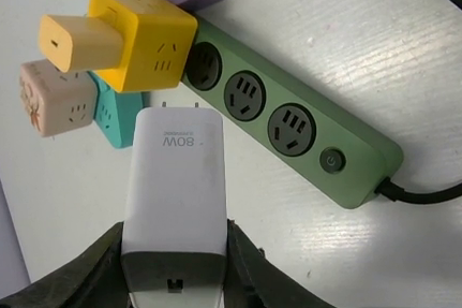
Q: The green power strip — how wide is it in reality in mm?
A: The green power strip: about 51mm.
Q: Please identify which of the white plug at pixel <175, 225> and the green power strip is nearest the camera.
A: Pretty sure it's the white plug.
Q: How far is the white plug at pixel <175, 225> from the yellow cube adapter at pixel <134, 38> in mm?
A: Around 200mm.
